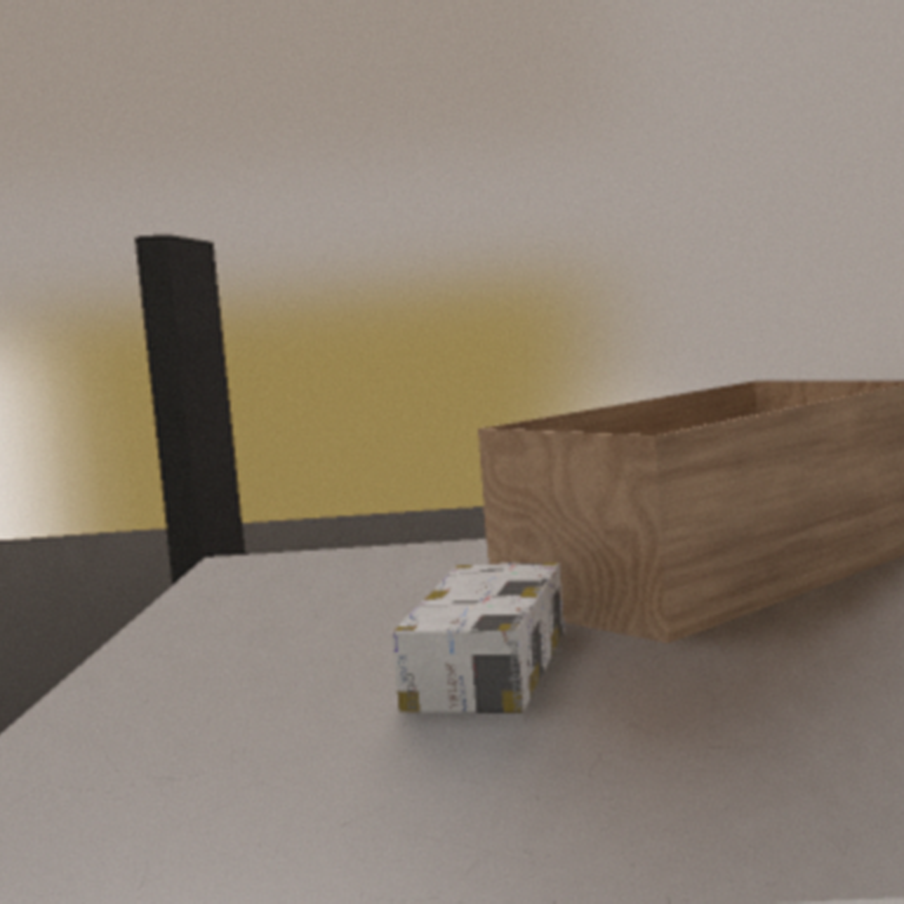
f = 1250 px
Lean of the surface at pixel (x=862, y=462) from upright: 0°
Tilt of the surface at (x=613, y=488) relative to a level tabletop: 90°
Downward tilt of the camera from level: 7°
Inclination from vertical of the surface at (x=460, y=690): 0°
